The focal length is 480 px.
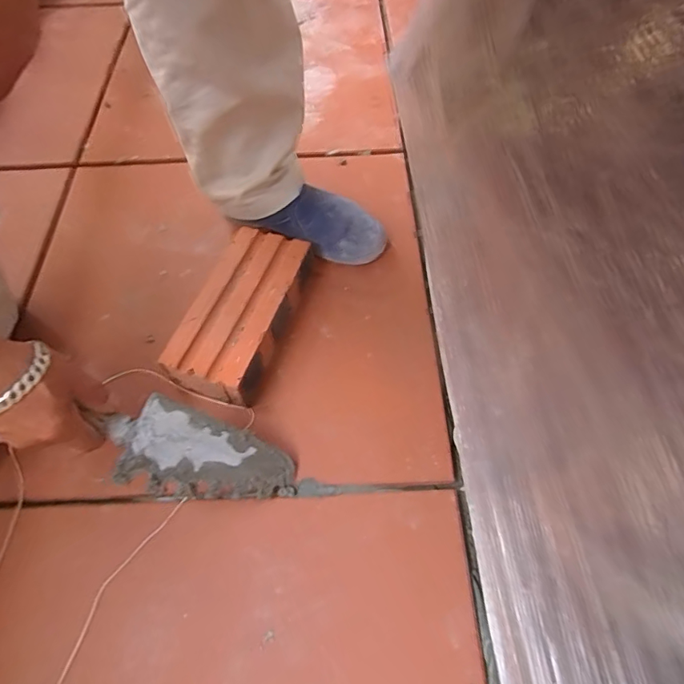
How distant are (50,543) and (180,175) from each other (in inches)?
20.73

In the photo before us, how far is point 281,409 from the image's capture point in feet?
1.709

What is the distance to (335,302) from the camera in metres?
0.587

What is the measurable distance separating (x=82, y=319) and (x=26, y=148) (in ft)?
1.406

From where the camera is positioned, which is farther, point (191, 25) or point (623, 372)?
point (191, 25)

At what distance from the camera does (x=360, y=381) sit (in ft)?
1.755

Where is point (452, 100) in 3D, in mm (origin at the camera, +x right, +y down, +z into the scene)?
(56, -124, 246)

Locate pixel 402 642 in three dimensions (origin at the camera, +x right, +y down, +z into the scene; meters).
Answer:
(0.052, 0.256, 0.409)

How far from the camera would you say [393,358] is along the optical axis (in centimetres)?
54.9

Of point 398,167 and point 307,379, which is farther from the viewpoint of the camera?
point 398,167

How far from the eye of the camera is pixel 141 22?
44.4 centimetres

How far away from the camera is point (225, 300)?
53.8 centimetres

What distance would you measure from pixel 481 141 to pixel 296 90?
0.361 metres

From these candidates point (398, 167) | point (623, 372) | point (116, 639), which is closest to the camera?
point (623, 372)

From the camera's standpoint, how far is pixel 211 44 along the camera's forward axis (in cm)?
44.5

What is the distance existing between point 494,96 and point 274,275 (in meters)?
0.372

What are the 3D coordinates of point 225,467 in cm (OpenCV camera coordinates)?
(-10.7, 11.5, 44.1)

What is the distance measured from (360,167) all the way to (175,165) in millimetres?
286

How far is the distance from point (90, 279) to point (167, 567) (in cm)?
38.9

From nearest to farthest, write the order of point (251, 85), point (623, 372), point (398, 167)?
point (623, 372) < point (251, 85) < point (398, 167)

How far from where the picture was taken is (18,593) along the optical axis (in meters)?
0.433

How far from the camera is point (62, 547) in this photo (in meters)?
0.447

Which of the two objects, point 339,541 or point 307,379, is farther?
point 307,379
